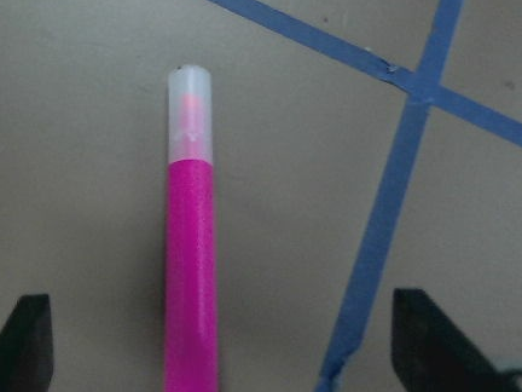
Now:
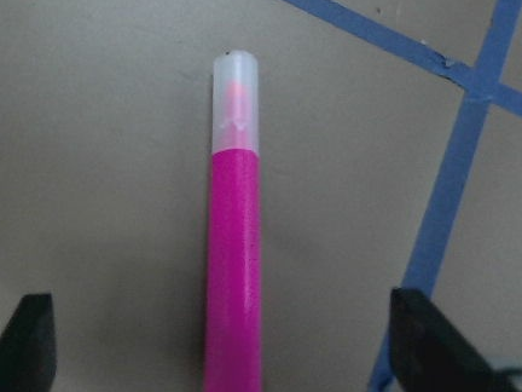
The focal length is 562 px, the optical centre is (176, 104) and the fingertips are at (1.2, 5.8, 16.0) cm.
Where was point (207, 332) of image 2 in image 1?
[166, 327]
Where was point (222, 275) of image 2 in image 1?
[179, 281]
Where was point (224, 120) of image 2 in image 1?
[178, 132]
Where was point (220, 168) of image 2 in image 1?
[176, 178]
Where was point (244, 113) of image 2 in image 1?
[198, 124]
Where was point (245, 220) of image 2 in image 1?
[200, 227]
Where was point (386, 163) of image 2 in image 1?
[333, 166]
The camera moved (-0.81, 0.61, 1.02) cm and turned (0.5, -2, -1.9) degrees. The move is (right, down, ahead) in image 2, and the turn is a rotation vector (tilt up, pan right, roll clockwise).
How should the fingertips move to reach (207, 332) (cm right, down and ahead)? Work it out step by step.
Same point in image 1: (166, 327)
Lens distortion: small
With the camera's turn undone = (166, 327) rotated by (-0.5, 2, 1.9) degrees = (178, 333)
Parallax in x = 178 - 207 = -29 px
Pixels from centre = 178 - 176 = 2 px
Depth = (focal length * move right - pixels from centre * move ahead) / parallax = (562 * (-0.81) - 2 * 1.02) / (-29) = (-455.22 - 2.04) / (-29) = -457.26 / (-29) = 15.8 cm
Right of the camera = (x - centre x) * depth / focal length = (207 - 176) * 15.8 / 562 = 0.9 cm
Down from the camera = (y - centre y) * depth / focal length = (332 - 104) * 15.8 / 562 = 6.4 cm
Offset = (right, down, depth) - fingertips = (0.9, 6.4, 15.8) - (1.2, 5.8, 16.0) = (-0.3, 0.6, -0.2) cm
Between the fingers? yes
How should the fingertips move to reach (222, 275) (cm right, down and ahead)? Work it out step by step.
Same point in image 1: (179, 281)
Lens distortion: small
With the camera's turn undone = (179, 281) rotated by (-0.5, 2, 1.9) degrees = (193, 287)
Parallax in x = 193 - 222 = -29 px
Pixels from centre = 193 - 176 = 17 px
Depth = (focal length * move right - pixels from centre * move ahead) / parallax = (562 * (-0.81) - 17 * 1.02) / (-29) = (-455.22 - 17.34) / (-29) = -472.56 / (-29) = 16.3 cm
Right of the camera = (x - centre x) * depth / focal length = (222 - 176) * 16.3 / 562 = 1.3 cm
Down from the camera = (y - centre y) * depth / focal length = (275 - 104) * 16.3 / 562 = 5.0 cm
Offset = (right, down, depth) - fingertips = (1.3, 5.0, 16.3) - (1.2, 5.8, 16.0) = (0.1, -0.8, 0.3) cm
Between the fingers? yes
